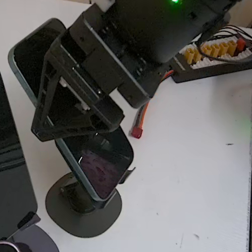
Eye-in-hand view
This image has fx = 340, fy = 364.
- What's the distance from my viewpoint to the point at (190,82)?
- 55.6 cm, roughly.
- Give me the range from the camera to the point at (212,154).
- 45.8 cm.
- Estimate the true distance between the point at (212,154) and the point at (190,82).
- Somewhere around 13.5 cm.
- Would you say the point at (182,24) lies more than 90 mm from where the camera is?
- Yes.
